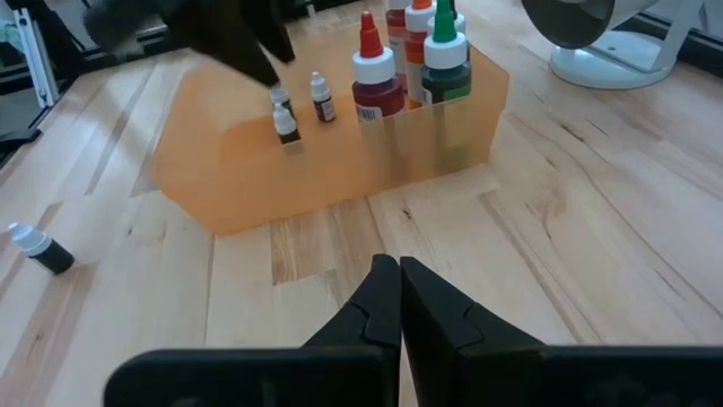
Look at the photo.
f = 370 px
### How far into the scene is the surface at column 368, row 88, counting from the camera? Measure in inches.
Approximately 9.3 in.

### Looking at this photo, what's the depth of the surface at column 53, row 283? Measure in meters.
Its depth is about 0.280 m.

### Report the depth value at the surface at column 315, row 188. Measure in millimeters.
The depth is 267 mm.

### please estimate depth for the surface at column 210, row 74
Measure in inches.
Approximately 14.0 in.

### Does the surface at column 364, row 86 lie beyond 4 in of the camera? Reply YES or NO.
YES.

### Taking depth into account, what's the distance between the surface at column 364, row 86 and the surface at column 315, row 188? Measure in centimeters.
Estimated: 7.9 cm.

